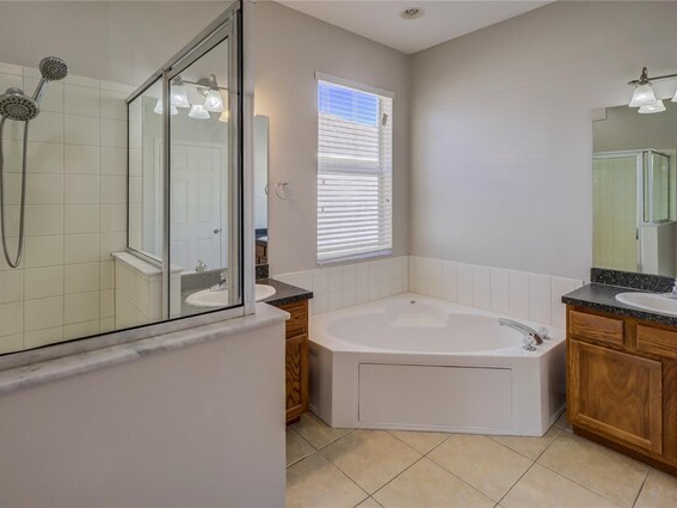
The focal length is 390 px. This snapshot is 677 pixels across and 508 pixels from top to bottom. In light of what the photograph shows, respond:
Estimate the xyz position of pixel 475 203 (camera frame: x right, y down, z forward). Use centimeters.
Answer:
(113, -41, 318)

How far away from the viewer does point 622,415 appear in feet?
6.80

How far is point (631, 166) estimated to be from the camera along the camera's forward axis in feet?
7.88

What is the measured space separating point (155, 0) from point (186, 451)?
230cm

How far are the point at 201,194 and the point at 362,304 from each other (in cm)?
189

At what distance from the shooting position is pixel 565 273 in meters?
2.70

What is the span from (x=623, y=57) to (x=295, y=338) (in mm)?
2665

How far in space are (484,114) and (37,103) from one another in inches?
113

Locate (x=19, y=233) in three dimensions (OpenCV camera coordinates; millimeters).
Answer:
(-1470, -94, 1773)

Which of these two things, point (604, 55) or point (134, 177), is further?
point (604, 55)

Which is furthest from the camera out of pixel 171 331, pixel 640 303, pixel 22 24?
pixel 640 303

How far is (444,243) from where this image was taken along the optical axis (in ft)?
11.2

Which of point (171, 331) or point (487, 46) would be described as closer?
point (171, 331)

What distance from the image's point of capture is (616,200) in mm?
2454

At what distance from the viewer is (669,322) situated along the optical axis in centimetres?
187

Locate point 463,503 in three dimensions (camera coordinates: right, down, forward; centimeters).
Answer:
(58, 115, 179)

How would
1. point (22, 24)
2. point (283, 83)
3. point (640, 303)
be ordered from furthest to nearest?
point (283, 83), point (640, 303), point (22, 24)

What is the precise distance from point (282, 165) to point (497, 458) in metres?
2.25

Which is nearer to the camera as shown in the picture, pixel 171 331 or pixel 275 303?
pixel 171 331

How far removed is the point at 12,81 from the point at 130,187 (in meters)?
0.63

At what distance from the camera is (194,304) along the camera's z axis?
4.53ft

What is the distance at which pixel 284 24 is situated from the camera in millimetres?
2705

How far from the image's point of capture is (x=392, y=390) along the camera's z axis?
2.36m
